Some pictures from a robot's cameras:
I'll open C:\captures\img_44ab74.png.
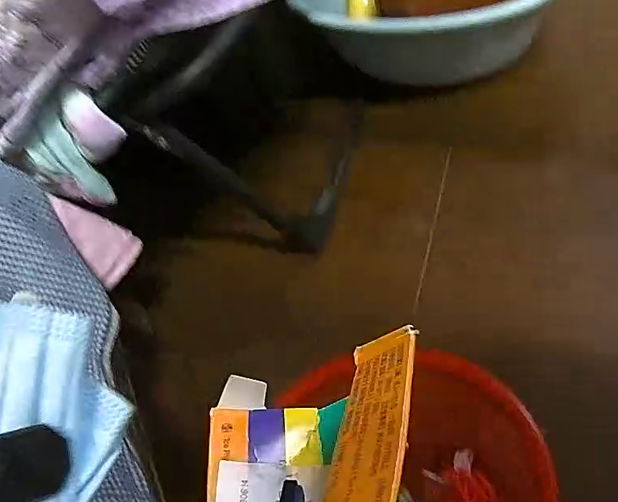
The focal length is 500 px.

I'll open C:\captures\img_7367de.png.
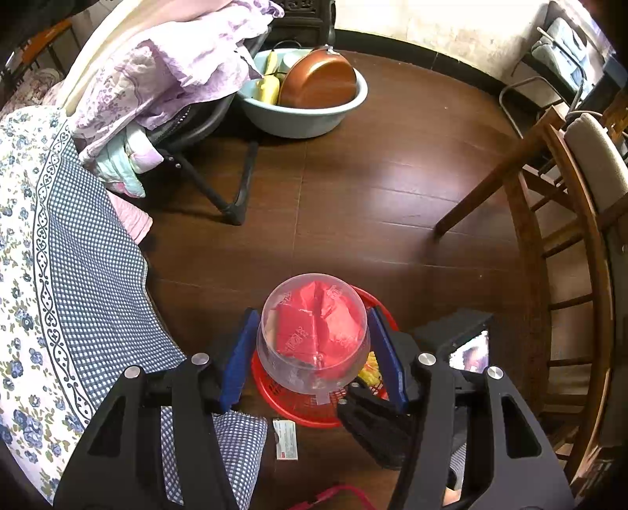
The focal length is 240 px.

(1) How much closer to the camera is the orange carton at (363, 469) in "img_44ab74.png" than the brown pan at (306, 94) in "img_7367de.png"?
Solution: 396 mm
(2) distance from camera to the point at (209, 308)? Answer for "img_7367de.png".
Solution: 480 mm
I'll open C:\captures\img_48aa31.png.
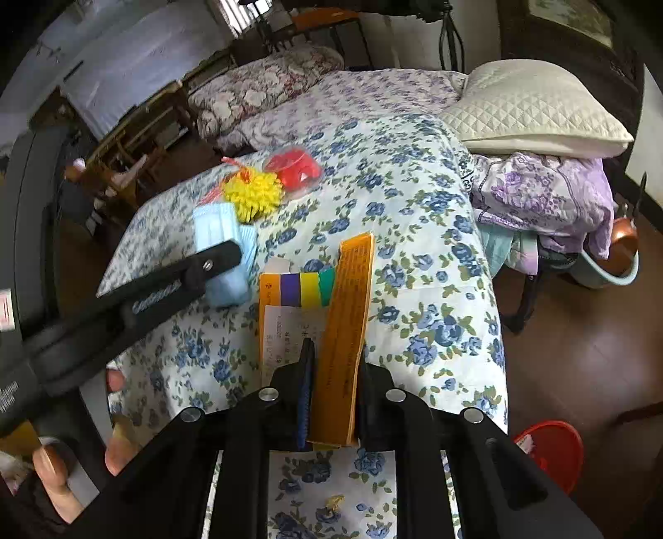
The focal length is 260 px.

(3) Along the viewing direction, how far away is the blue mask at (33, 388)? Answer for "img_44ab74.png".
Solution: 112 mm
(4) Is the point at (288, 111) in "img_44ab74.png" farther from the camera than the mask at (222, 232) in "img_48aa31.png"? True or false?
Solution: True
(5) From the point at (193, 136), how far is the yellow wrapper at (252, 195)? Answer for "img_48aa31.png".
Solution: 2806 mm
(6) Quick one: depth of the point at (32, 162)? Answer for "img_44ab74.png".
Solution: 449 mm
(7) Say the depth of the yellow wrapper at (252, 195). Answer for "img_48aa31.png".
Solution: 183 mm
